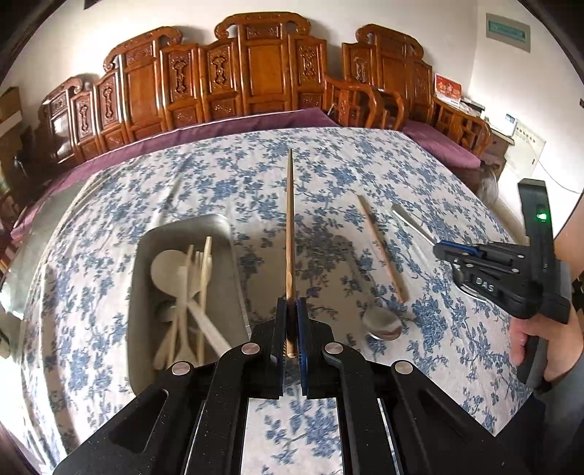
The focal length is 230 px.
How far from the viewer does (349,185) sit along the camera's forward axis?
1.309ft

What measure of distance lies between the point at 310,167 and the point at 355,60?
43.98 inches

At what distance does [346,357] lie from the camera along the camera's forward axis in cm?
7.0

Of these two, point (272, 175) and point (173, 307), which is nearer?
point (173, 307)

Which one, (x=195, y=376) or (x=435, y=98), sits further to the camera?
(x=435, y=98)

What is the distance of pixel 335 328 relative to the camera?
227mm

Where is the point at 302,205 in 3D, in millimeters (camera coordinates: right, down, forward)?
(17, -70, 358)

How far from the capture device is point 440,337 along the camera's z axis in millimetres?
211

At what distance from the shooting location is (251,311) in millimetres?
239

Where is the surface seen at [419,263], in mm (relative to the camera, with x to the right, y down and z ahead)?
(181, 22, 283)

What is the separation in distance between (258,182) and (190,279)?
0.768 ft

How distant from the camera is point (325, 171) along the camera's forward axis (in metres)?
0.43

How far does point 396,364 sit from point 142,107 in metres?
1.44

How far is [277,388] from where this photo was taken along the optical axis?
0.212 ft

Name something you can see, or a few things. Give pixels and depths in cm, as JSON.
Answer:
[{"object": "tablecloth", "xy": [365, 164], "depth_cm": 45.9}, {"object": "spoon", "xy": [381, 323], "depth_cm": 22.3}]

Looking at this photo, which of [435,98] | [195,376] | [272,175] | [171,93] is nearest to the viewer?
[195,376]

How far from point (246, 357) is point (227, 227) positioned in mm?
209

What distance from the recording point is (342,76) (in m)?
1.01
